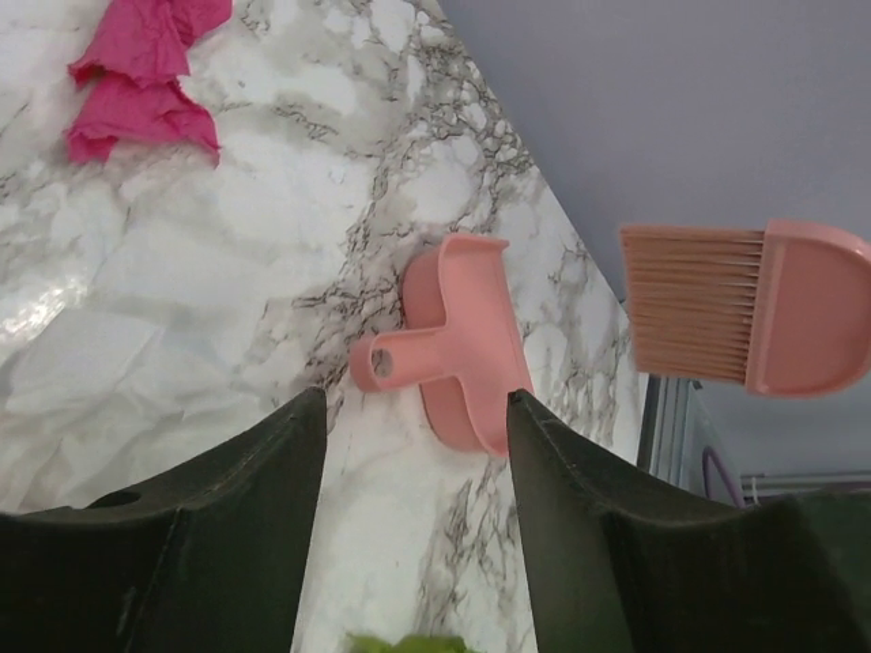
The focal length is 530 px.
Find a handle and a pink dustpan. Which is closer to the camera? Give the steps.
Handle: pixel (406, 357), depth ≈ 26.2 cm
Pink dustpan: pixel (440, 293), depth ≈ 29.7 cm
Depths: 26.2 < 29.7
Answer: handle
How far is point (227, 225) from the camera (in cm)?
24.1
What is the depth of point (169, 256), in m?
0.22
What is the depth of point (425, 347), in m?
0.28
